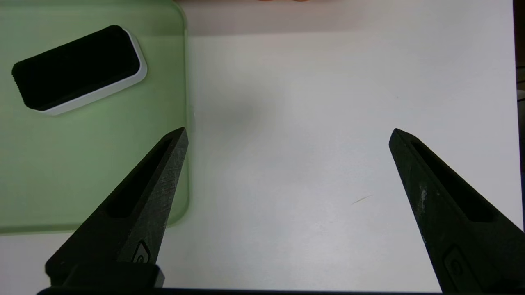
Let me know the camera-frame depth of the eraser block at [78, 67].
28.2cm

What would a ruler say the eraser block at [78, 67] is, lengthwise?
13.3cm

